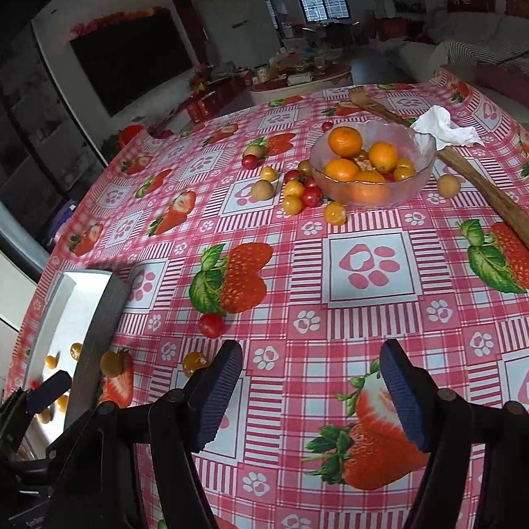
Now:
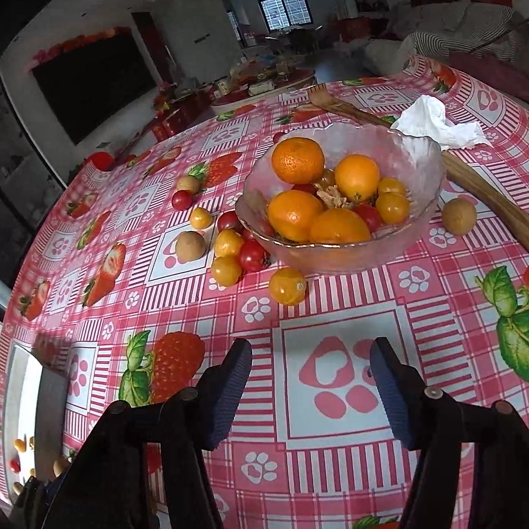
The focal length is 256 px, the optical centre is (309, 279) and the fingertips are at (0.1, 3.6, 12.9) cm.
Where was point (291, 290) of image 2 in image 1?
[338, 214]
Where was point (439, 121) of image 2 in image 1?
[445, 124]
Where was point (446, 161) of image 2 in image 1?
[448, 153]
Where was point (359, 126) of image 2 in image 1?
[387, 123]
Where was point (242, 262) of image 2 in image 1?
[304, 200]
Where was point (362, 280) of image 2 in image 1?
[381, 216]
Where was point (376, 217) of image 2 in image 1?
[393, 178]
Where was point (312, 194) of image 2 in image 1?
[354, 162]
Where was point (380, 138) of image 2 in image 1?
[400, 133]
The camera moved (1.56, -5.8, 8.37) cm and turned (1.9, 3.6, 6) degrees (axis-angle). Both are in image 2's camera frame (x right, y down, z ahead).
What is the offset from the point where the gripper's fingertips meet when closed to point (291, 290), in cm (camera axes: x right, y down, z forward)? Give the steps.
Same point in image 1: (338, 214)
Lens distortion: small
With the camera's turn undone = (338, 214) rotated by (-1.9, -3.6, -6) degrees = (315, 221)
Disparity in y = 221 - 290 = -69 px
Pixels from centre = 221 - 279 = -58 px
Depth = (focal length × move down - pixels from centre × move ahead) / disparity = (256 × (-5.8) - (-58) × 8.37) / (-69) = (-1484.8 - (-485.46)) / (-69) = -999.34 / (-69) = 14.5 cm
Right of the camera = (x - centre x) × depth / focal length = (291 - 309) × 14.5 / 256 = -1.0 cm
Down from the camera = (y - centre y) × depth / focal length = (290 - 279) × 14.5 / 256 = 0.6 cm
Offset = (right, down, depth) - fingertips = (-1.0, 0.6, 14.5) - (0.1, 3.6, 12.9) = (-1.1, -3.0, 1.6) cm
Between the fingers? no
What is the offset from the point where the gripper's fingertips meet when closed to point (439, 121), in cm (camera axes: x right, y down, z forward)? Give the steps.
Same point in image 1: (445, 124)
Lens distortion: too large to triangulate
Estimated depth ≈ 17.3 cm
Right of the camera ≈ 11.5 cm
Down from the camera ≈ -14.0 cm
Offset = (right, down, depth) - fingertips = (11.5, -14.0, 17.3) - (0.1, 3.6, 12.9) = (11.4, -17.6, 4.4) cm
Between the fingers? no
